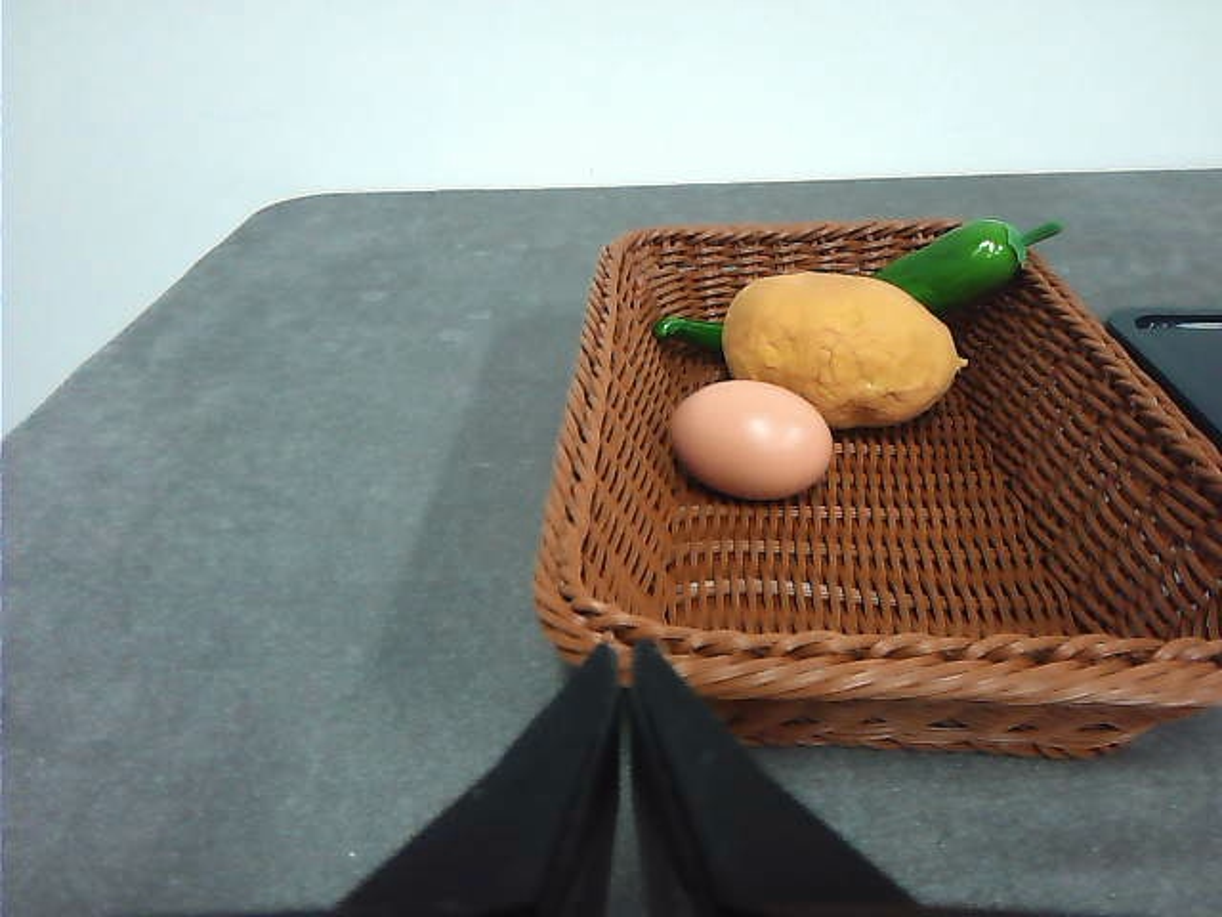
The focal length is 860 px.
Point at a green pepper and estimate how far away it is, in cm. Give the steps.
Location: (965, 260)
Edges: (957, 227), (988, 290)
Size in the image = √((988 − 957)² + (290 − 227)²) = 70 px
True size ≈ 3.1 cm
Distance = focal length × true size / size in the image = 860 × 3.1 / 70 = 38.1 cm
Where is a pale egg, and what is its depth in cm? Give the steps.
Location: (753, 438)
Edges: (671, 430), (834, 451)
Size in the image = √((834 − 671)² + (451 − 430)²) = 164 px
True size ≈ 5.9 cm
Distance = focal length × true size / size in the image = 860 × 5.9 / 164 = 30.9 cm
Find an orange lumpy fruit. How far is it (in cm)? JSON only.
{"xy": [842, 344], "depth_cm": 32.9}
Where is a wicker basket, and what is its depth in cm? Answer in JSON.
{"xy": [631, 556], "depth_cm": 27.0}
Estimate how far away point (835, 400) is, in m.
0.337
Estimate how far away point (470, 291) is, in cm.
52.9
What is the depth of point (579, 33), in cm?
63.9
